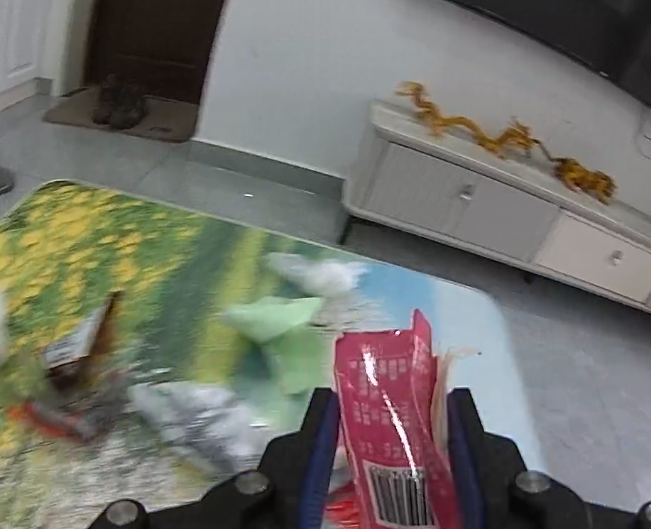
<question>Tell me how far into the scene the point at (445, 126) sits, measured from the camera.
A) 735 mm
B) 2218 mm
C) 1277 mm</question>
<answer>C</answer>
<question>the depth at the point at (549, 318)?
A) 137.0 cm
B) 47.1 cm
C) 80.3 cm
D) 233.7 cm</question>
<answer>A</answer>
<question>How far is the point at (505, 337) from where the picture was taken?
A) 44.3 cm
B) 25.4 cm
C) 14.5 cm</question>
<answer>A</answer>
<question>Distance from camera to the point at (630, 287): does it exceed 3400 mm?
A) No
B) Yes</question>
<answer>A</answer>
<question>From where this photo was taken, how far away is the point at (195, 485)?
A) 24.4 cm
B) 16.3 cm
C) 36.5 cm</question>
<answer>A</answer>
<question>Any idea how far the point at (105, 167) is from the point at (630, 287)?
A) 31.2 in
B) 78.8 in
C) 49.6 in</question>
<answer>B</answer>
